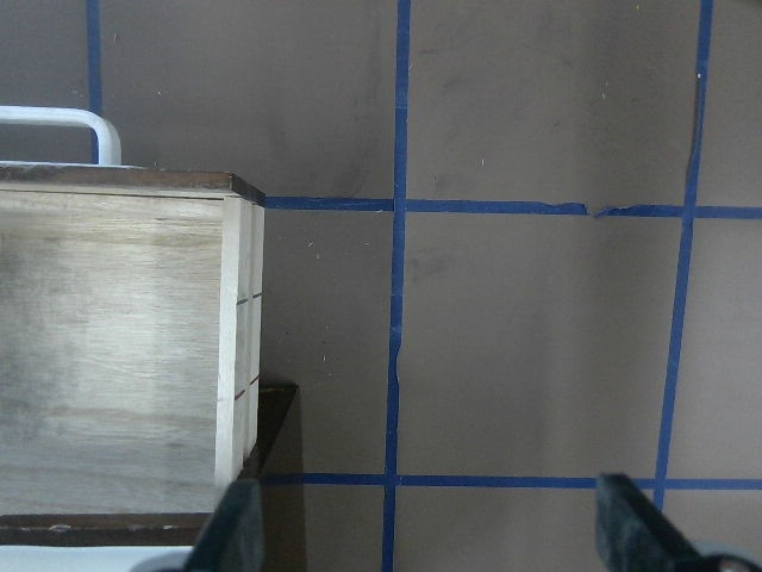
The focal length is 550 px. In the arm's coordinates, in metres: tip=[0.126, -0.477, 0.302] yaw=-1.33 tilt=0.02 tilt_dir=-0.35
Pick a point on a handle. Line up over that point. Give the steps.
Handle: pixel (14, 116)
Going straight down, the gripper lands at: (396, 325)
Offset right in the image ≈ -0.210 m
Offset up in the image ≈ 0.144 m
Image right, in the arm's axes = (cos(yaw), sin(yaw)) = (cos(-1.33), sin(-1.33)) = (0.238, -0.971)
Image up, in the arm's axes = (-sin(yaw), cos(yaw)) = (0.971, 0.238)
Move = offset right × image right + offset up × image up = -0.210 × (0.238, -0.971) + 0.144 × (0.971, 0.238) = (0.090, 0.238) m
New position = tip + move = (0.126, -0.477) + (0.090, 0.238) = (0.216, -0.239) m
Distance to move = √(0.090² + 0.238²) = 0.254 m
Already lined up (within 0.02 m)? 0.254 ≥ 0.02, so no
